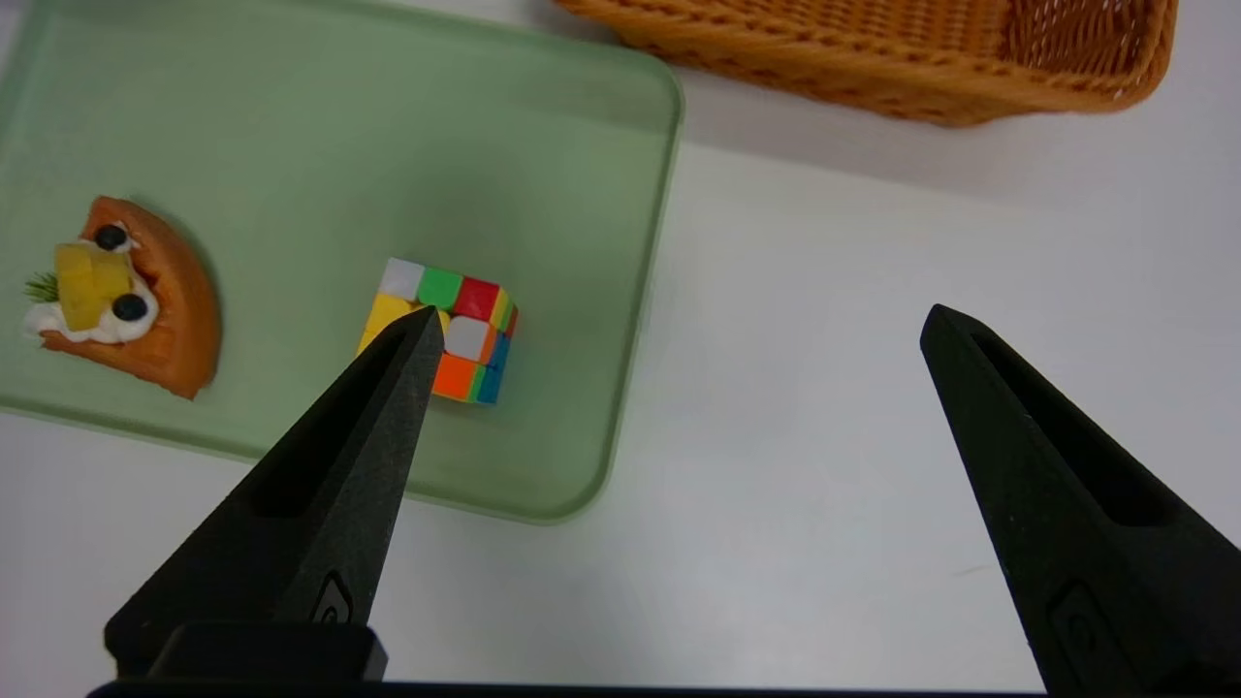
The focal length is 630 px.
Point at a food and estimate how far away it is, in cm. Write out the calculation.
Location: (127, 311)
Edge pixels: (107, 366), (160, 219)
Size in pixels = √((160 - 107)² + (366 - 219)²) = 156 px
True size ≈ 7.9 cm
Depth = focal length × true size / size in pixels = 630 × 7.9 / 156 = 31.9 cm
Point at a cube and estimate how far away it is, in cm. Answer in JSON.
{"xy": [471, 301], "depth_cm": 29.1}
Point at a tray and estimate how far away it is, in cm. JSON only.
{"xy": [342, 134], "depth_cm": 36.1}
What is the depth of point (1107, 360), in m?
0.35
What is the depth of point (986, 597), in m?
0.33
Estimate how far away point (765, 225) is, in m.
0.36
